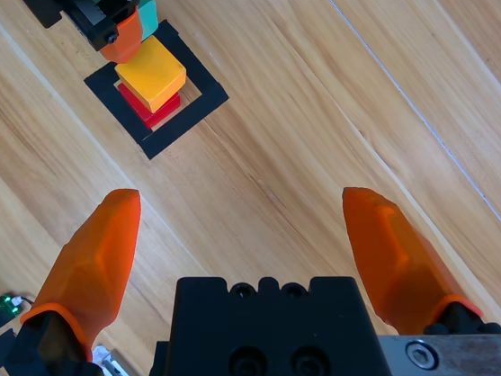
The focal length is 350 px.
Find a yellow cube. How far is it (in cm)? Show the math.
Location: (153, 75)
Opposite edges: (132, 92), (171, 55)
Span in the image = sqrt((171 - 132)**2 + (92 - 55)**2) = 54 px
True span ~ 4.2 cm
Depth = focal length * true span / span in the image = 350 * 4.2 / 54 = 27.2 cm
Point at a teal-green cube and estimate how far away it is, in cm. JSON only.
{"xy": [147, 6], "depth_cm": 22.6}
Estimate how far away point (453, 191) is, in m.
0.386
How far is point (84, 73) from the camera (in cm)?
34.5
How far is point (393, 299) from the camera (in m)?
0.107
